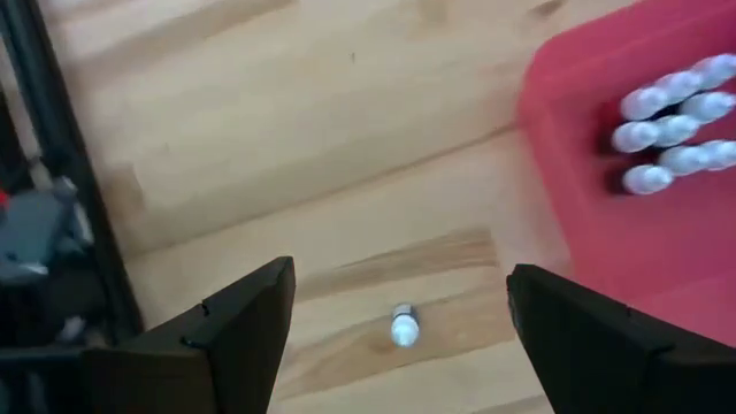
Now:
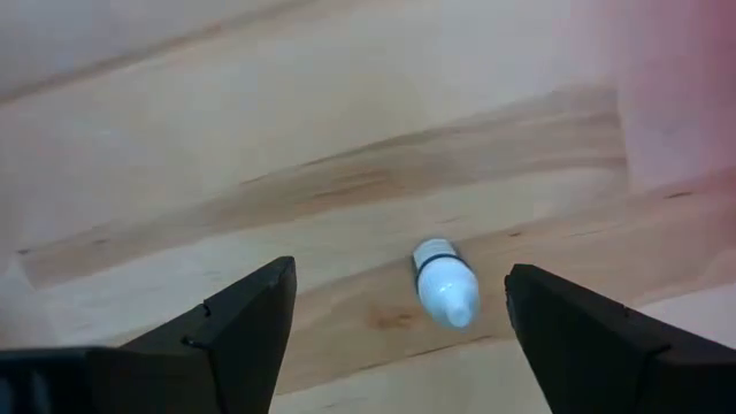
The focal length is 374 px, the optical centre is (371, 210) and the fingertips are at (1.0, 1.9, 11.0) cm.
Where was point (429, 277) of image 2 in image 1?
[396, 325]
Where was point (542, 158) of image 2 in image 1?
[455, 262]
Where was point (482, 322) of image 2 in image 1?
[427, 348]
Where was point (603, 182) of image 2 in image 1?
[487, 273]
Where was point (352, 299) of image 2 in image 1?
[362, 336]
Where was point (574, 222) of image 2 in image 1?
[475, 294]
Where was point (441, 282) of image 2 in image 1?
[401, 328]
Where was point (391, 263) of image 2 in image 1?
[382, 317]
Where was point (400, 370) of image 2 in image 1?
[387, 376]
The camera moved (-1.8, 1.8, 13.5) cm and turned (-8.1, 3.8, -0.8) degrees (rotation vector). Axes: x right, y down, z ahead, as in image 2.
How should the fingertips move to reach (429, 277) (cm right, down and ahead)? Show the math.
Same point in image 1: (396, 325)
Lens distortion: small
Without the rotation = (396, 325) rotated by (8.1, -3.8, 0.8) degrees = (370, 269)
Parallax in x = 370 − 429 = -59 px
Pixels from centre = 370 − 371 = -1 px
Depth = (focal length × move right − pixels from centre × move ahead) ÷ parallax = (374 × (-1.8) − (-1) × 13.5) ÷ (-59) = (-673.2 − (-13.5)) ÷ (-59) = -659.7 ÷ (-59) = 11.2 cm
Right of the camera = (x − centre x) × depth ÷ focal length = (429 − 371) × 11.2 ÷ 374 = 1.7 cm
Down from the camera = (y − centre y) × depth ÷ focal length = (277 − 210) × 11.2 ÷ 374 = 2.0 cm
From the fingertips = (right, down, depth) − fingertips = (1.7, 2.0, 11.2) − (1.0, 1.9, 11.0) = (0.7, 0.1, 0.2) cm
Would closing now pinch that exact spot? yes
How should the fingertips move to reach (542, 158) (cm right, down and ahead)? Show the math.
Same point in image 1: (455, 262)
Lens distortion: small
Without the rotation = (455, 262) rotated by (8.1, -3.8, 0.8) degrees = (428, 209)
Parallax in x = 428 − 542 = -114 px
Pixels from centre = 428 − 371 = 57 px
Depth = (focal length × move right − pixels from centre × move ahead) ÷ parallax = (374 × (-1.8) − 57 × 13.5) ÷ (-114) = (-673.2 − 769.5) ÷ (-114) = -1442.7 ÷ (-114) = 12.7 cm
Right of the camera = (x − centre x) × depth ÷ focal length = (542 − 371) × 12.7 ÷ 374 = 5.8 cm
Down from the camera = (y − centre y) × depth ÷ focal length = (158 − 210) × 12.7 ÷ 374 = -1.8 cm
From the fingertips = (right, down, depth) − fingertips = (5.8, -1.8, 12.7) − (1.0, 1.9, 11.0) = (4.8, -3.7, 1.7) cm
Would closing now pinch that exact spot? no
